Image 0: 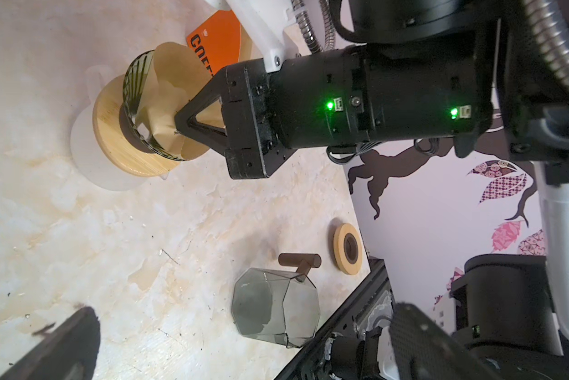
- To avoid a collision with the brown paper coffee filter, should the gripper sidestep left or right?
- right
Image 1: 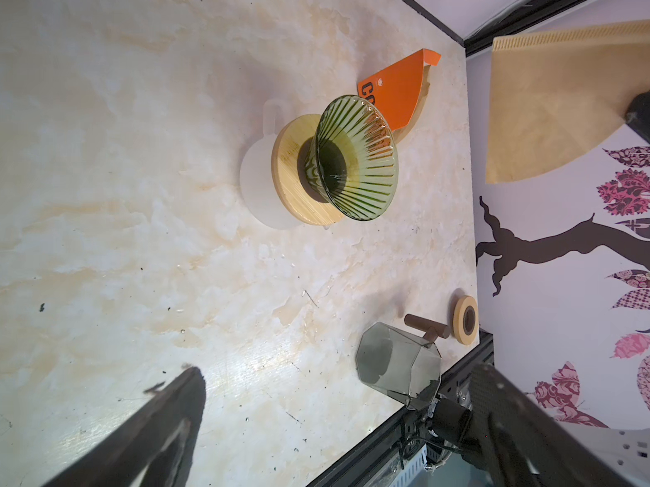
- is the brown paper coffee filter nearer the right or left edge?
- right
